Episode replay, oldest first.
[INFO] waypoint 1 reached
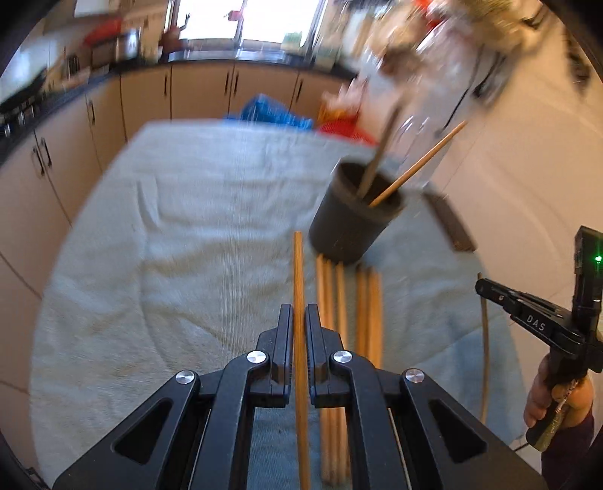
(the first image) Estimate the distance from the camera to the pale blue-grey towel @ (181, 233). 24.8 cm
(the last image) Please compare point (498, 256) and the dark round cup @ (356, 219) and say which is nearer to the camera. the dark round cup @ (356, 219)
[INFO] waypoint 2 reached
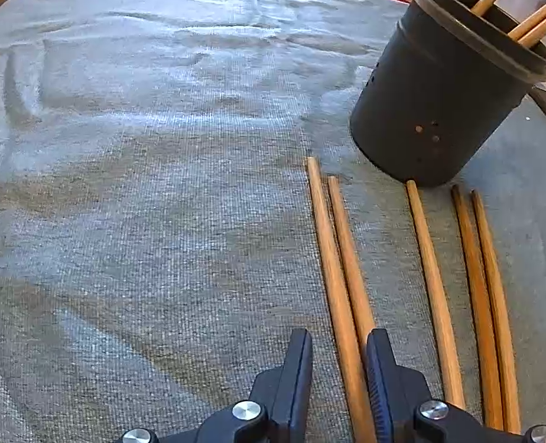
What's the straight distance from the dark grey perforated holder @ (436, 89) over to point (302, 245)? 9.5 cm
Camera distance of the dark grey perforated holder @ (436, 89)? 14.8 cm
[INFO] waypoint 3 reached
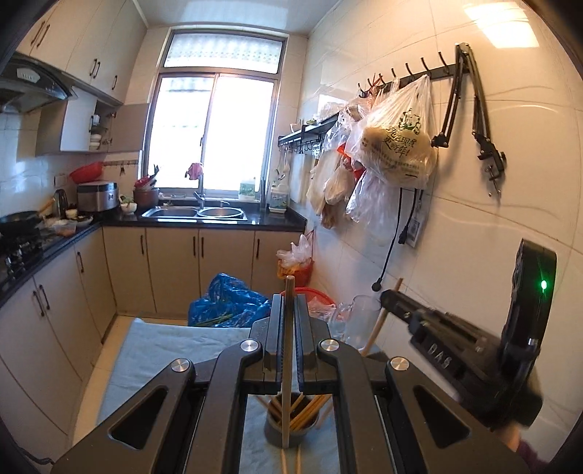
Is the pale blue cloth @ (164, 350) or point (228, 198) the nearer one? the pale blue cloth @ (164, 350)
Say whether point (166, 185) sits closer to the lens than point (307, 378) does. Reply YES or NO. NO
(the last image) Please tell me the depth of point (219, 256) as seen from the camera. 143.4 cm
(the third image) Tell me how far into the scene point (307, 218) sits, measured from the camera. 151.1 cm
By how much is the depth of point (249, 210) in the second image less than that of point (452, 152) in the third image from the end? 39.6 cm
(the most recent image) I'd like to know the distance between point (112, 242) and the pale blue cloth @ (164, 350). 118.2 cm
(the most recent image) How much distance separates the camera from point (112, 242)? 117.5 cm
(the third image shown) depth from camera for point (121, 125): 132.7 cm
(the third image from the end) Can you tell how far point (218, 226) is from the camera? 26.9 cm
